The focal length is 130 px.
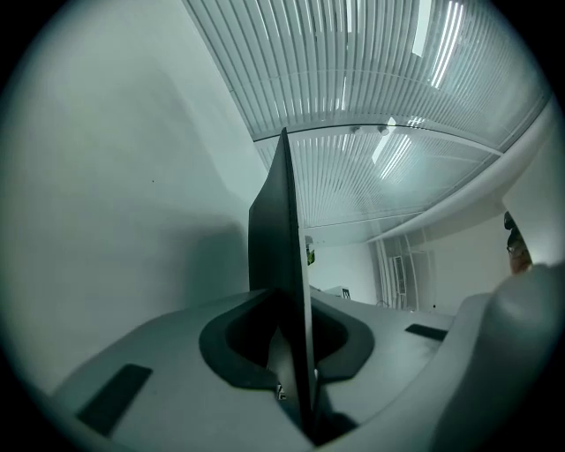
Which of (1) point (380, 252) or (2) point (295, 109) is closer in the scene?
(2) point (295, 109)

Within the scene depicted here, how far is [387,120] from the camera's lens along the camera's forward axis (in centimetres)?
33.8

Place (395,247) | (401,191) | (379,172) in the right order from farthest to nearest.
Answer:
(395,247)
(401,191)
(379,172)

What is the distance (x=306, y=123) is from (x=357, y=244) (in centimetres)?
407.4

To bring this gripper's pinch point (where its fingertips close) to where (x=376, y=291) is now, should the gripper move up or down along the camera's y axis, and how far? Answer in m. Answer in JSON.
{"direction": "down", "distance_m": 2.003}

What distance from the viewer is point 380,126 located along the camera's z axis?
0.366 metres

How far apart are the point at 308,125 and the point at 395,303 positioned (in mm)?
4754

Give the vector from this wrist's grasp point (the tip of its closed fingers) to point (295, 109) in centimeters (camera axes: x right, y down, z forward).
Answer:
(2.9, -40.4, 21.3)

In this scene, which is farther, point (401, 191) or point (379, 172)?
point (401, 191)

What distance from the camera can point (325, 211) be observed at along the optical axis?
1260 millimetres

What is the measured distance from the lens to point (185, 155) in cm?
13.9

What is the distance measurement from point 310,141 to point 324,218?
42.58 inches

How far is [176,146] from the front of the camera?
0.121 metres

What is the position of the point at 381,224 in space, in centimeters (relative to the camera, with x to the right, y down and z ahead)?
(166.4, -2.3, 194.6)

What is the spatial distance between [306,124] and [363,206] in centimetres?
108.2

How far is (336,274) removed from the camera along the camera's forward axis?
3.741 meters

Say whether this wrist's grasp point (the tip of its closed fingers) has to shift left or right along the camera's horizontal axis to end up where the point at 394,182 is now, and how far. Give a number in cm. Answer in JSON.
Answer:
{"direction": "right", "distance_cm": 80.1}

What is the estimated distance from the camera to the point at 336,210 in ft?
4.131

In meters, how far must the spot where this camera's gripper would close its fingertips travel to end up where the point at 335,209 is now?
1.245

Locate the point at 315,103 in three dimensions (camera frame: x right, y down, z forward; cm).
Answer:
(9.6, -35.8, 30.3)

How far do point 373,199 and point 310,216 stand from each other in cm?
63.1

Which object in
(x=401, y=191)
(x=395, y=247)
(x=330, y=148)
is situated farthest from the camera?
(x=395, y=247)

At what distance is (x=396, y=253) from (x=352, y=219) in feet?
9.054

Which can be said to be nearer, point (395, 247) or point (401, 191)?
point (401, 191)

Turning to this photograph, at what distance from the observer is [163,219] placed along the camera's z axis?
109 millimetres

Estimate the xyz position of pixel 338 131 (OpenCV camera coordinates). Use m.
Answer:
(0.199, -0.337, 0.398)

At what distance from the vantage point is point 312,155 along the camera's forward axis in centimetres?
55.9
